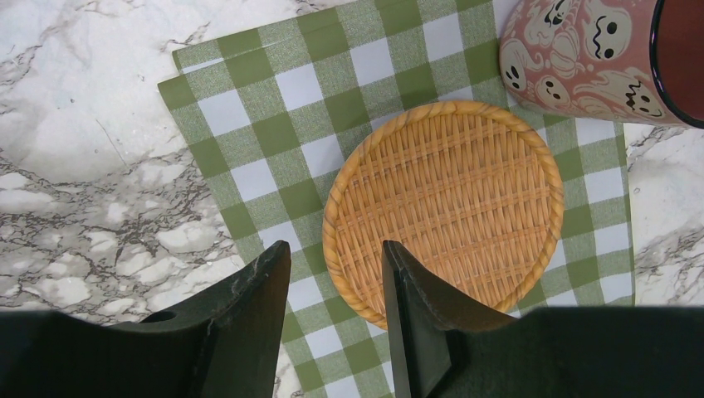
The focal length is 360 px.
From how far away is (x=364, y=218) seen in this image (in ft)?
0.820

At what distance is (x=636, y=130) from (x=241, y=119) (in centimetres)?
30.2

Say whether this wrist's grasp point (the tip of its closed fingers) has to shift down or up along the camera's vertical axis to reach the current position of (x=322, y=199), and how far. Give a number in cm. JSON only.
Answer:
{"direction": "up", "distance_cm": 2.1}

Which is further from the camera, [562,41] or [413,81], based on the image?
[413,81]

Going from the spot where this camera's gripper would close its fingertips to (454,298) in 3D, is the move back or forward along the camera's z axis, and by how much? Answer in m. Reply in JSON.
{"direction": "back", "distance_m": 0.063}

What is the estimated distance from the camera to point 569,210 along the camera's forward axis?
0.942ft

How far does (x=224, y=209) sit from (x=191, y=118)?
0.207 feet

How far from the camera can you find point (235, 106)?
228mm

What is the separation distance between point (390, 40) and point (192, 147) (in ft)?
0.479

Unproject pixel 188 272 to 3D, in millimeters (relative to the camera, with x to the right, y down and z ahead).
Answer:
(-121, 51, 261)

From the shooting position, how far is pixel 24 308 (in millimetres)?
250

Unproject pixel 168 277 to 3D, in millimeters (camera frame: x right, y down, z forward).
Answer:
(-136, 54, 260)

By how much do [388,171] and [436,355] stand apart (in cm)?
18.8

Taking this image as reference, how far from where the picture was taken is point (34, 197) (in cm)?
23.0

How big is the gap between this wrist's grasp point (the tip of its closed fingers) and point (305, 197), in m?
0.112

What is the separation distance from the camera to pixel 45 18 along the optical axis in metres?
0.204

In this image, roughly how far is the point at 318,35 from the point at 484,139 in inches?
5.08

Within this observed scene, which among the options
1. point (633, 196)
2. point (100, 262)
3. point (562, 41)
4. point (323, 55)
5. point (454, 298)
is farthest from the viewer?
point (633, 196)

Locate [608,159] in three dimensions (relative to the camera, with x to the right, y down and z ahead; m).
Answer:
(0.191, -0.033, 0.269)

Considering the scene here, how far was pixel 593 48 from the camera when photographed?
0.165m

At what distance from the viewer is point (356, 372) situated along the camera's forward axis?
29.6 cm

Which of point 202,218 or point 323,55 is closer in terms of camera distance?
point 323,55

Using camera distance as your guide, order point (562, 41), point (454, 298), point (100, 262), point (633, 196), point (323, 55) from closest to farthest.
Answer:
point (454, 298), point (562, 41), point (323, 55), point (100, 262), point (633, 196)

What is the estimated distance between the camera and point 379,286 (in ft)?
0.876

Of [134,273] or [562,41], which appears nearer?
[562,41]

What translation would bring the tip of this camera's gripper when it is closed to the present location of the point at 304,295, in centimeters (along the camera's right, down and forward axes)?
(-3.2, 5.3, 12.8)

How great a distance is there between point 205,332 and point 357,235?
0.192 meters
